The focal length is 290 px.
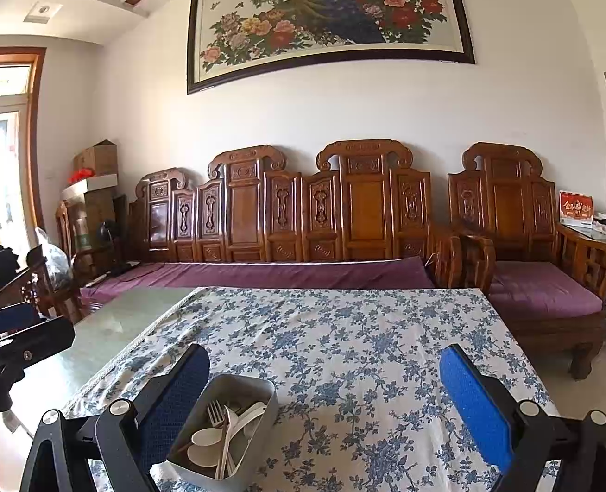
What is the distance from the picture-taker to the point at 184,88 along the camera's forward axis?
1679mm

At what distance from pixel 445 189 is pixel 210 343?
1.400 meters

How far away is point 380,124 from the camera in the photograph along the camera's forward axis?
1.450m

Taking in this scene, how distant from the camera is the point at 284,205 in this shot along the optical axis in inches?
63.72

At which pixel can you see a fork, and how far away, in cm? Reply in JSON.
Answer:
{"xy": [216, 413], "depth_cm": 41.3}

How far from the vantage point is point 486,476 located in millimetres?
230

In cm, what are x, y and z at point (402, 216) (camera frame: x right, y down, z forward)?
(52.4, -16.4, 144.1)

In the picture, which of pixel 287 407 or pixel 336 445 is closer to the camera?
pixel 336 445

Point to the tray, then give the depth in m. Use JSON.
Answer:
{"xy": [252, 470], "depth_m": 0.304}

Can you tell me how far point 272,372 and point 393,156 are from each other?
1.291m

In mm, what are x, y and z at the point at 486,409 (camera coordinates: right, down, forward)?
(57, 50, 64)

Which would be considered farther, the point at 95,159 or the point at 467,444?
the point at 95,159

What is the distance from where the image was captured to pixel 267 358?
59.1 cm

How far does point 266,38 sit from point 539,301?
2.001 meters

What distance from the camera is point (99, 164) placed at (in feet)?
5.866

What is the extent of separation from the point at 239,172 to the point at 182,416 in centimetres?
171.5

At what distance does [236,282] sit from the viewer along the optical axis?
136.4 cm

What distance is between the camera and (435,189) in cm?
144.7

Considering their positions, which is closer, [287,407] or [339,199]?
[287,407]
